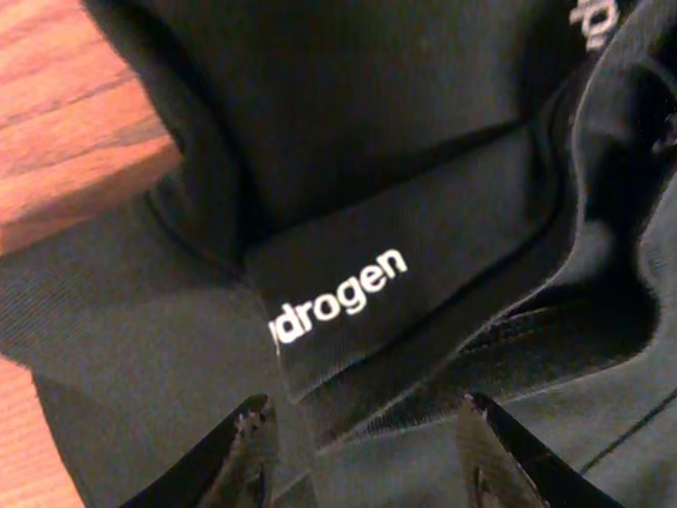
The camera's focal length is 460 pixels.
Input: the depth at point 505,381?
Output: about 4.4 inches
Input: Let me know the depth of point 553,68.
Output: about 4.6 inches
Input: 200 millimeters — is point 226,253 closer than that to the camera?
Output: yes
